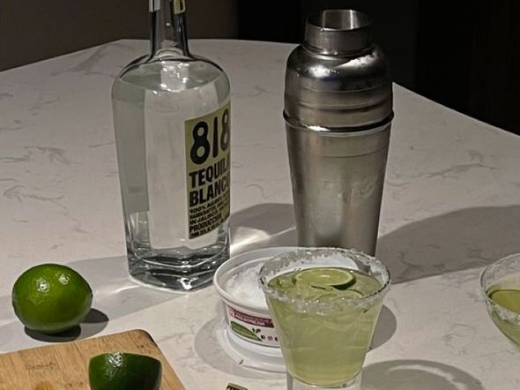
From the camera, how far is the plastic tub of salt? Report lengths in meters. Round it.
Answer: 1.3
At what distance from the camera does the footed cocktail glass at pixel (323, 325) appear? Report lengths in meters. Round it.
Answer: 1.3
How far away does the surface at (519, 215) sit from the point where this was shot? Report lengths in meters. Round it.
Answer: 1.6
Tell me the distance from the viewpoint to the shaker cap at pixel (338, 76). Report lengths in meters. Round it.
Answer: 1.4
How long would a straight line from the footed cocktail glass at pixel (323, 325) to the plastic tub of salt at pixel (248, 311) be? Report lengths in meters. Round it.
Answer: 0.1
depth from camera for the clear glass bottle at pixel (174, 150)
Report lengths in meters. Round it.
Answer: 1.4
